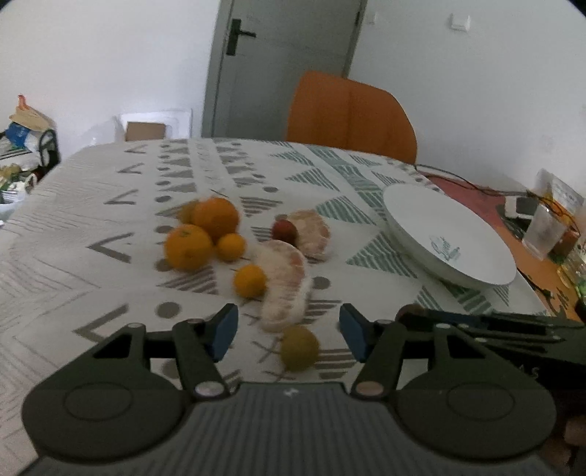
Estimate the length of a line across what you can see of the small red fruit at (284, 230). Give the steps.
Actual size ≈ 2.5 cm
Endpoints: (272, 227), (297, 235)
Apparent size = sqrt((297 - 272)^2 + (235 - 227)^2) = 26 px
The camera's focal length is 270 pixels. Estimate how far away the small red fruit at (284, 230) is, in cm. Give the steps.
Depth = focal length * actual size / apparent size = 270 * 2.5 / 26 = 26.0 cm
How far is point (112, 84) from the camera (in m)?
1.115
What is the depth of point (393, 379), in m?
0.063
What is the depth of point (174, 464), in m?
0.034
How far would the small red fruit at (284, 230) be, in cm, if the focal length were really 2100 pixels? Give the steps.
Depth = focal length * actual size / apparent size = 2100 * 2.5 / 26 = 201.9 cm
